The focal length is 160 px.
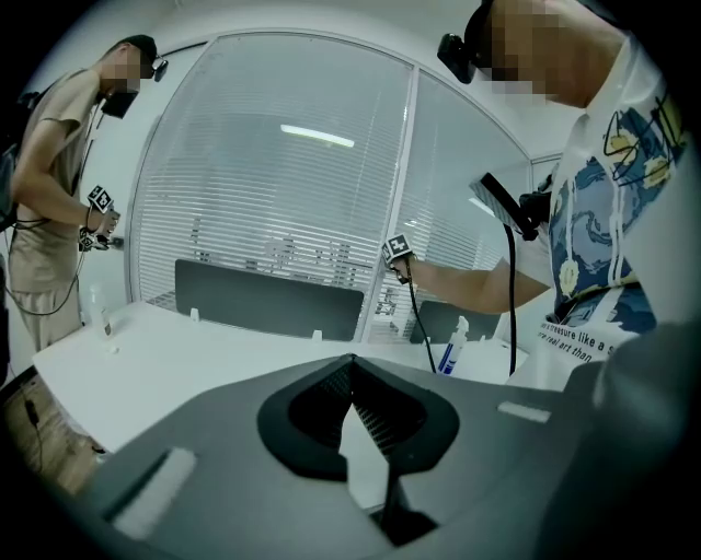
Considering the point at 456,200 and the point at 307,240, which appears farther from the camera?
the point at 456,200

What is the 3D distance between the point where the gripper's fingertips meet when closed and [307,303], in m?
0.554

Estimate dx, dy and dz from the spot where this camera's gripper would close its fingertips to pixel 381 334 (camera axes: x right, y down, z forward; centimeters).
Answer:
(14.3, 22.3, 65.5)

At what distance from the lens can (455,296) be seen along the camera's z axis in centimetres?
37.9

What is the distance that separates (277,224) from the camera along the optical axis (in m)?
0.584

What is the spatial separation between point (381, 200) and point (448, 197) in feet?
1.266

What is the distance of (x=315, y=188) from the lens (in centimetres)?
59.5

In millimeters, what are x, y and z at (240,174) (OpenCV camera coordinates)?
(-428, -401, 513)

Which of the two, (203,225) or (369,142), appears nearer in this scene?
(203,225)

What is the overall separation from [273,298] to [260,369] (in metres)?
0.262

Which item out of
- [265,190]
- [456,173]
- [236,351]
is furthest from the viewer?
[456,173]

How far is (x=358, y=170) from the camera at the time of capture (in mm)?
618

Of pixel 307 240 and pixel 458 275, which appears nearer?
pixel 458 275

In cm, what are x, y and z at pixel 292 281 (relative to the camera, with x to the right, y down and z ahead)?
(-21.6, 1.8, 60.4)

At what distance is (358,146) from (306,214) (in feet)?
1.256

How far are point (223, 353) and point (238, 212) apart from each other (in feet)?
1.677

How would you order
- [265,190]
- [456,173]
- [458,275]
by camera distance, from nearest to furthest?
[458,275], [265,190], [456,173]

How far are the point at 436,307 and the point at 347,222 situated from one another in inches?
23.76

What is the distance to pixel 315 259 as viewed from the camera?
0.640 meters

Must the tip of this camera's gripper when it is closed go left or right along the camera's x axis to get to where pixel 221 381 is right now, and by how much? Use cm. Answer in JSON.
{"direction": "left", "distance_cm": 35.9}

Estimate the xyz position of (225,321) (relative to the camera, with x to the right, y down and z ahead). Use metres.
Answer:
(-0.510, 0.180, 0.568)

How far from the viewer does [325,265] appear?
0.652 m

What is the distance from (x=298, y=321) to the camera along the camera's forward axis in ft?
2.089

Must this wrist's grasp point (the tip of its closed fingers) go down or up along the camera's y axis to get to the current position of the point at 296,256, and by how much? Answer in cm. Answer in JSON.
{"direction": "up", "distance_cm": 13.3}

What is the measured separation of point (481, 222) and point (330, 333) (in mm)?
1036

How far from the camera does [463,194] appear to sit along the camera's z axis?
0.744 m

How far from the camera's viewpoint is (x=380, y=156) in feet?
2.055
